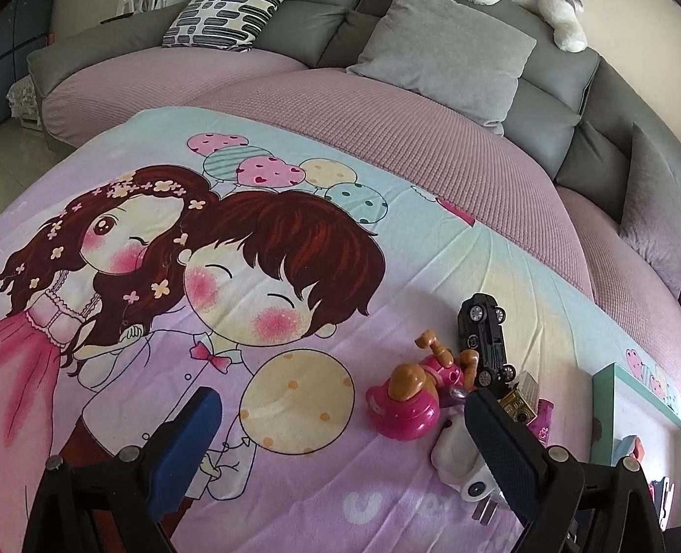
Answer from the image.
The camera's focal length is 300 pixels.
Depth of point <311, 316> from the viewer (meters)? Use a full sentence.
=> Looking through the camera, point <311, 316> is about 0.189 meters away.
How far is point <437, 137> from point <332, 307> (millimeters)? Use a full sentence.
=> The distance from point <437, 137> to point <332, 307> is 405 millimeters.
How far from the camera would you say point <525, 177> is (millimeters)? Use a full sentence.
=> Point <525, 177> appears at a camera distance of 493 millimeters.
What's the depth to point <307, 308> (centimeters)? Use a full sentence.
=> Relative to the camera, point <307, 308> sits at a depth of 19.2 centimeters.
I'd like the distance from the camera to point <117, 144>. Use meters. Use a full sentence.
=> Looking through the camera, point <117, 144> is about 0.256 meters away.
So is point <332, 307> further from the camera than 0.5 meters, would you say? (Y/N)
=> N.
